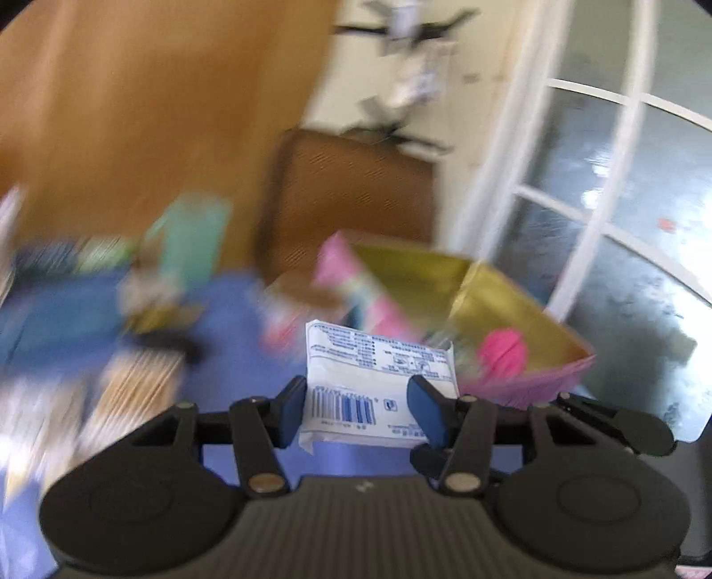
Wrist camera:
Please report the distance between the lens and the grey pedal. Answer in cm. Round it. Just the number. grey pedal not visible
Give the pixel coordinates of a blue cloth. (232, 321)
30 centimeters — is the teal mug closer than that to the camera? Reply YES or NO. NO
